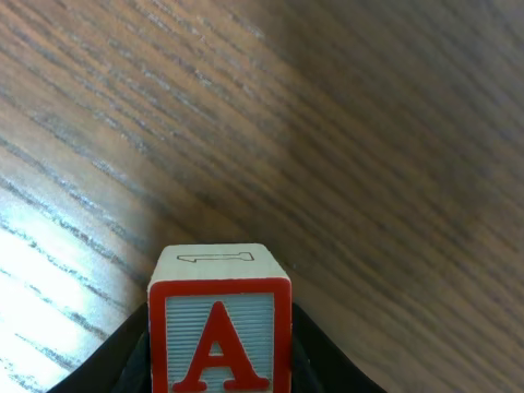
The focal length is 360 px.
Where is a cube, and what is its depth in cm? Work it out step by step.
Position in the image: (219, 285)
Edge pixels: (150, 318), (290, 318)
Span in the image = 290 - 150 = 140 px
Actual span ≈ 2.9 cm
Depth = focal length · actual span / span in the image = 360 · 2.9 / 140 = 7.5 cm
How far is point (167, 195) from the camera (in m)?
0.100
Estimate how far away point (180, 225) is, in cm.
10.2
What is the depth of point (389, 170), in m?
0.109
